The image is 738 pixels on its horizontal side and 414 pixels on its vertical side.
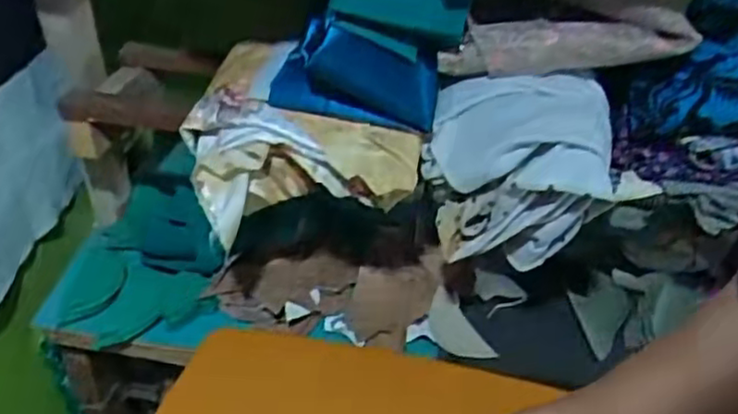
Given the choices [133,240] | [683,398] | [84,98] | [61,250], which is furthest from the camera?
[61,250]

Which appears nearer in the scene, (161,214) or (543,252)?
(543,252)

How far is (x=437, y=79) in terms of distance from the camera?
71.6 centimetres

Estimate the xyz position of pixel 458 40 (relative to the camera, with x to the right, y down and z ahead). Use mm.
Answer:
(89, -167, 700)

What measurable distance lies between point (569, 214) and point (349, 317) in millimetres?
347

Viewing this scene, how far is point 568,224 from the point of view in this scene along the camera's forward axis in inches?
28.29

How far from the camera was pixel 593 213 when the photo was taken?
2.320ft

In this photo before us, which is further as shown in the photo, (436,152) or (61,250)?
(61,250)

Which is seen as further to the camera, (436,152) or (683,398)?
(436,152)

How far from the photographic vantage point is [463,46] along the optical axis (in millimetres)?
699

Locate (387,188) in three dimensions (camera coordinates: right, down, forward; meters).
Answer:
(0.019, -0.018, 0.702)

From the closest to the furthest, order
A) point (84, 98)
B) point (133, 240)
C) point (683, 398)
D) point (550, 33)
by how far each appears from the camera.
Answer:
point (683, 398) → point (550, 33) → point (84, 98) → point (133, 240)

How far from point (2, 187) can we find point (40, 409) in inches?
15.00

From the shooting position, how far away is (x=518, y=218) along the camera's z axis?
0.713m

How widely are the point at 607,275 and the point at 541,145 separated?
1.238ft

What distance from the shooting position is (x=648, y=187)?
0.743 meters

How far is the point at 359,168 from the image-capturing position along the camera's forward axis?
706 millimetres

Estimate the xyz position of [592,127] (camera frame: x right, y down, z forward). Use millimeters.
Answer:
(211, -76, 662)

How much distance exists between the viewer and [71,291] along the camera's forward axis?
93.3 cm

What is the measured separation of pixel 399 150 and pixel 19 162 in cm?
49.7

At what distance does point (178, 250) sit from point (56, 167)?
0.206 m

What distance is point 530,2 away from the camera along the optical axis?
26.49 inches

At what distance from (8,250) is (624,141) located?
76.8 centimetres
